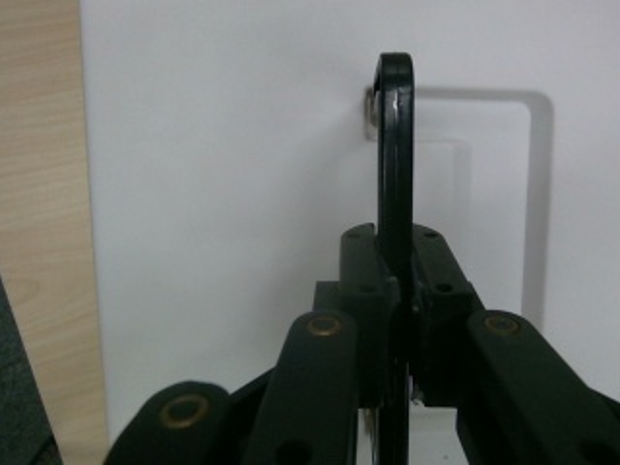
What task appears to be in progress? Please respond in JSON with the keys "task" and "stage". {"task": "handling a slim black object above a white surface", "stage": "object held in the gripper"}
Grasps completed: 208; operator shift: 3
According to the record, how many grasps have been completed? 208 grasps
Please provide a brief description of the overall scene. A dark mechanical gripper extends into view from the bottom over a plain white surface, with a slim black piece rising upright in the middle. Soft grey shadows or outlines appear on the white surface to the right. A strip of light wood-like material runs along the left side, with a dark area at the lower left corner.
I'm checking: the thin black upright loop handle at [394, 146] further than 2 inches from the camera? yep
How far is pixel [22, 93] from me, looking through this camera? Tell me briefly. Measured from the camera, pixel [22, 93] is 12.5 inches away.
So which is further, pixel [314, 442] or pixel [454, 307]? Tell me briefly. Between pixel [314, 442] and pixel [454, 307], the greater distance from the camera belongs to pixel [454, 307].
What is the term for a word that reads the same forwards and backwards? A palindrome
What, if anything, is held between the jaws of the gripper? A slim, glossy black object
